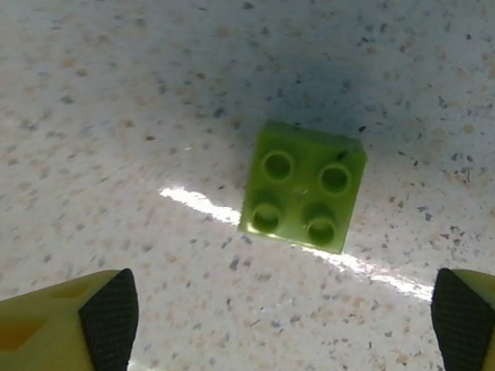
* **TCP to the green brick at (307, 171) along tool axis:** 4 cm
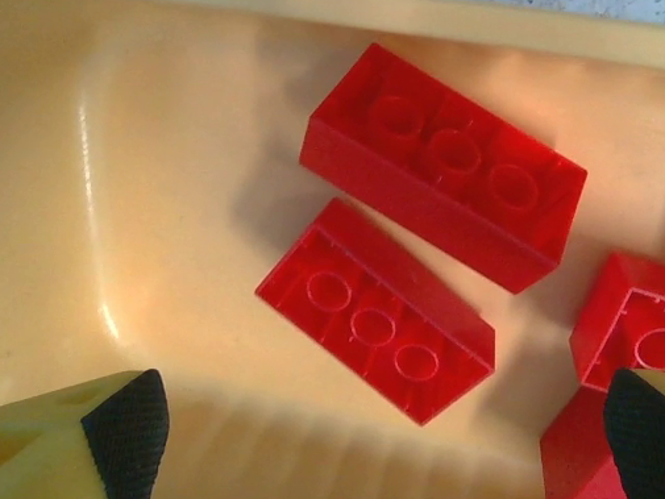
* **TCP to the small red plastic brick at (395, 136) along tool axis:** 5 cm
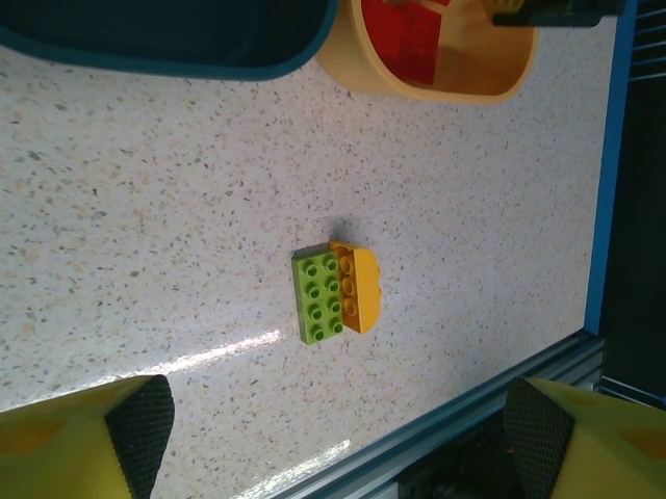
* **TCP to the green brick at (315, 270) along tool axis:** 17 cm
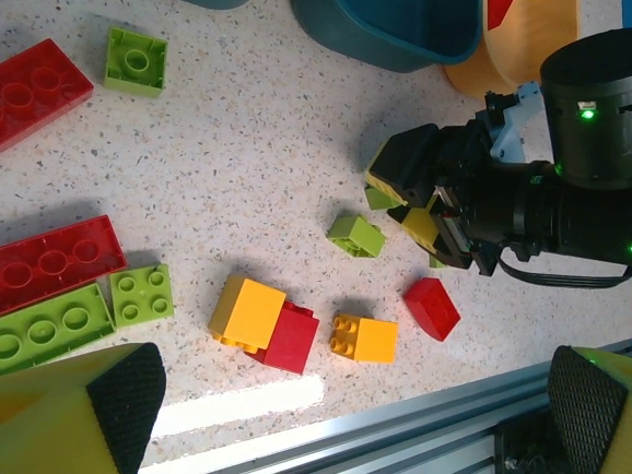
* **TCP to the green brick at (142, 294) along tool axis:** 13 cm
